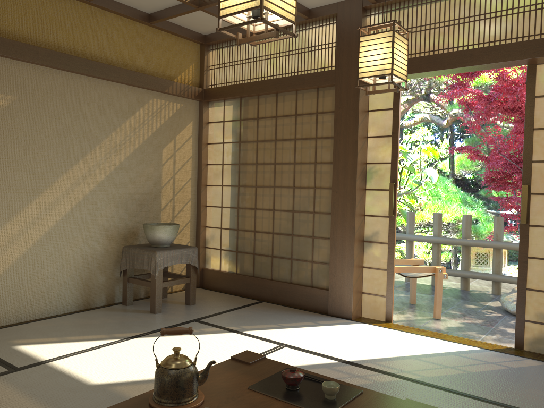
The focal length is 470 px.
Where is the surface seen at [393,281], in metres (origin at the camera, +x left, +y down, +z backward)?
(-1.12, 0.72, -4.36)

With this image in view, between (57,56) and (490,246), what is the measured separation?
216 inches

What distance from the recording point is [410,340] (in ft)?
12.6

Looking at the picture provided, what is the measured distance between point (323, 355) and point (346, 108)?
2.26 metres

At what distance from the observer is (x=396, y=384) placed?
294cm

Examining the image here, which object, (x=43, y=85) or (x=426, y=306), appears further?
(x=426, y=306)

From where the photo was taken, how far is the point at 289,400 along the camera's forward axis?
1.91 metres

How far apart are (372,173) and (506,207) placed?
3185 millimetres

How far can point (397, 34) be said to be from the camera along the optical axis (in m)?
2.66

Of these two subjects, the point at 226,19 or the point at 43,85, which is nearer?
the point at 226,19

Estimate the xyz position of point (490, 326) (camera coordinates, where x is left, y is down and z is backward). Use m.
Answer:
(-2.17, 1.22, -4.68)

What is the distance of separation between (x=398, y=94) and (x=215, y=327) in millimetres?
2650

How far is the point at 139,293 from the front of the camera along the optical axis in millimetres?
5049

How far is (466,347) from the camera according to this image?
3.69 metres

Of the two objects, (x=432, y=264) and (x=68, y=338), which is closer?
(x=68, y=338)

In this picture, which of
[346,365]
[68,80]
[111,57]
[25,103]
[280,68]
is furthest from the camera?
[280,68]

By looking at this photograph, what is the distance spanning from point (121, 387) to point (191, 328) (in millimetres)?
1219

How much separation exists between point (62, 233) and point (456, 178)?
792 centimetres

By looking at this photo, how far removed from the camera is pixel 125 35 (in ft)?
15.7

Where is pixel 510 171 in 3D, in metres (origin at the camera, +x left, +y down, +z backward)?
(-3.20, -0.43, -6.33)

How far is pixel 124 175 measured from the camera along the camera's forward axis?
4.84m

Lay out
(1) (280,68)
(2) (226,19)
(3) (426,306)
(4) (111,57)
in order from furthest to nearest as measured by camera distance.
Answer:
1. (3) (426,306)
2. (1) (280,68)
3. (4) (111,57)
4. (2) (226,19)

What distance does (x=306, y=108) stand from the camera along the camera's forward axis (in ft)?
15.8
